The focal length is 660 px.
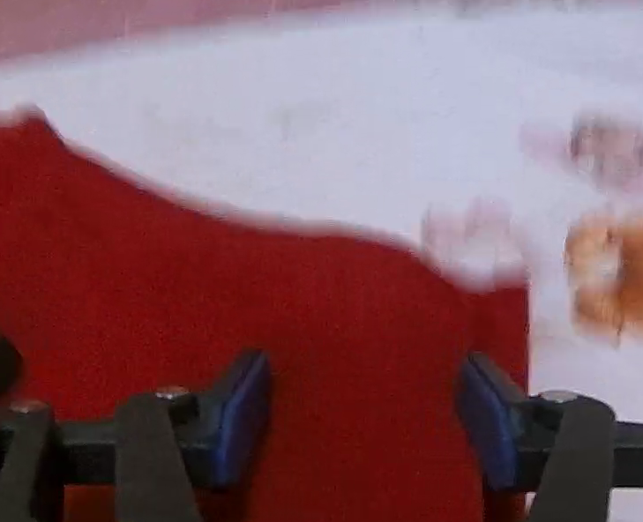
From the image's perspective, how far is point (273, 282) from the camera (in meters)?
0.162

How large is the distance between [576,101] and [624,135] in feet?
0.101

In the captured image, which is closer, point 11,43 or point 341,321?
point 341,321

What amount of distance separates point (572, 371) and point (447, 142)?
0.117 m

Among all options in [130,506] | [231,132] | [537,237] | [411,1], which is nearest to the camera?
[130,506]

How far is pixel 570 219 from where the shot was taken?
22.4 cm

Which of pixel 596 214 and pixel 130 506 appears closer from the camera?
pixel 130 506

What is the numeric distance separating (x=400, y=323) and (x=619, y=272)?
0.323ft

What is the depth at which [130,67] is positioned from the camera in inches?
13.99

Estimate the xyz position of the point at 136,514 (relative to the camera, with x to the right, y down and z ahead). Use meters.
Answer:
(-0.021, 0.028, 0.068)

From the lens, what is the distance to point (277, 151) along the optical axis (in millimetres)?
278

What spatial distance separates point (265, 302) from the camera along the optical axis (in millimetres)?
159

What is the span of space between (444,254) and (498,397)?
0.120 metres

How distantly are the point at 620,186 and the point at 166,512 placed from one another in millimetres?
215

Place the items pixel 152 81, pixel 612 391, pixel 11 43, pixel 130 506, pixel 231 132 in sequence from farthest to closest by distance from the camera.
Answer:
1. pixel 11 43
2. pixel 152 81
3. pixel 231 132
4. pixel 612 391
5. pixel 130 506

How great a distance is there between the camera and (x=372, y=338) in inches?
5.81

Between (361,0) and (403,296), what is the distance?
2.687 ft

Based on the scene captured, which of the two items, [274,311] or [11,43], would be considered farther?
[11,43]

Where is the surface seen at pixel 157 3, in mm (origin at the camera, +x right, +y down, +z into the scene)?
(-283, -428, 1025)

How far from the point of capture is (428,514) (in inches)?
4.86

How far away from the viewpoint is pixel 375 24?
0.342m

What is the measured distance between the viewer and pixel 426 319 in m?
0.150

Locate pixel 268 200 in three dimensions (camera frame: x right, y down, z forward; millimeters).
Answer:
(-21, -24, 257)
